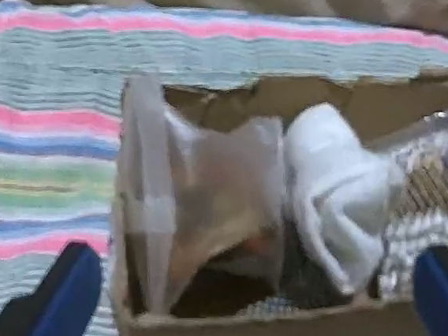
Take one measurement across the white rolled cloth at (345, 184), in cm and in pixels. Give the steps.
Actual size ≈ 4.0 cm
Edges: (299, 237), (373, 154)
Size in pixels = √((373 - 299)² + (237 - 154)²) = 111 px
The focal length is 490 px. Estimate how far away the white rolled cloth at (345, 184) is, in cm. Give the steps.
Distance = focal length · actual size / size in pixels = 490 · 4.0 / 111 = 17.7 cm
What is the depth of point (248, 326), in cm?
12.6
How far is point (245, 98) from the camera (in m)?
0.228
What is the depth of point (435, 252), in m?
0.108
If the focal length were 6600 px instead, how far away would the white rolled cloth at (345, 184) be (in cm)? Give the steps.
Distance = focal length · actual size / size in pixels = 6600 · 4.0 / 111 = 237.8 cm
